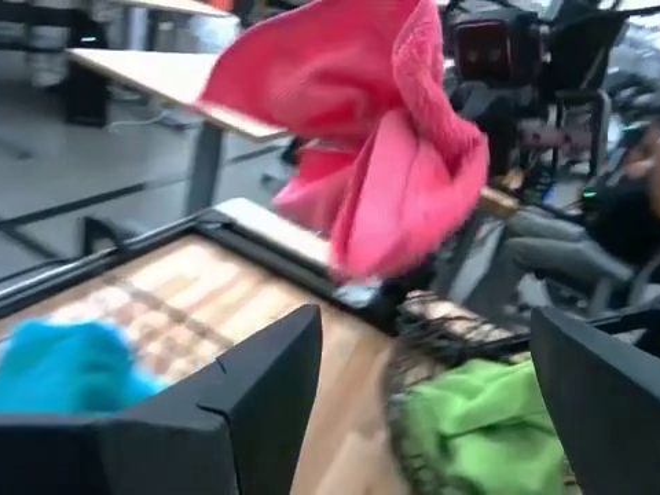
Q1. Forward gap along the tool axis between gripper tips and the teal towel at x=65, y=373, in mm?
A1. 198 millimeters from the fingertips.

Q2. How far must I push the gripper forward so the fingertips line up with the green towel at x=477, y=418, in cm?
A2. 31.2 centimeters along the approach axis.

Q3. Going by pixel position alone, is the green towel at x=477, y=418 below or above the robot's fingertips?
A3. In the 2D image, the green towel at x=477, y=418 is below the robot's fingertips.

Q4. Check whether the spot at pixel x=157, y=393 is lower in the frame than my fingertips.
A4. Yep.

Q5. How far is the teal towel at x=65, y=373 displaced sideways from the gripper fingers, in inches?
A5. It's 10.6 inches left.

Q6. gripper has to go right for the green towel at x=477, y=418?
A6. Yep

